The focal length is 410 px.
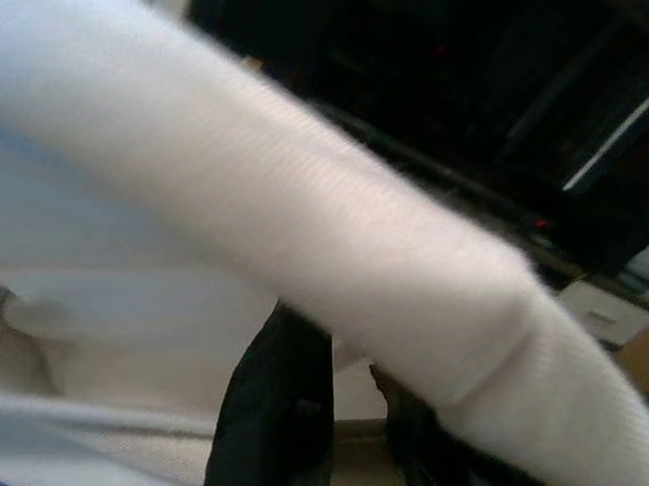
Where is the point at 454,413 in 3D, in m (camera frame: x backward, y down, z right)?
(-0.059, 0.025, 0.019)

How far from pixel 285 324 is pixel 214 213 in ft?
0.072

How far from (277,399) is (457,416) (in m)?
0.026

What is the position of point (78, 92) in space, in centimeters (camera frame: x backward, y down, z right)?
(-6.3, -2.3, -3.8)

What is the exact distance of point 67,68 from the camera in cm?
6.3

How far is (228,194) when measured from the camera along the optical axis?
6.5 cm

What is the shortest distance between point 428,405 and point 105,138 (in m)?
0.065

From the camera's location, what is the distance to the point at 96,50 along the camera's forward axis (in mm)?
64

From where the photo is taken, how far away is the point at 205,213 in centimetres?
6.6

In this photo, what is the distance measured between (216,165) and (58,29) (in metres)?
0.032

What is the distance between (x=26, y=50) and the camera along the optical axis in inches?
2.38

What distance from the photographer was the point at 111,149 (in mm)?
65

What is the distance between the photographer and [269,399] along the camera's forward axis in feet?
0.197

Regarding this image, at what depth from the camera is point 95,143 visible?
0.212 ft

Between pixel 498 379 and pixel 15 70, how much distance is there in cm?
8.1

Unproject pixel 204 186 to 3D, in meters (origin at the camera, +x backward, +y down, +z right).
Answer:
(-0.066, -0.008, -0.019)

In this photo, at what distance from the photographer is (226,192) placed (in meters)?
0.065
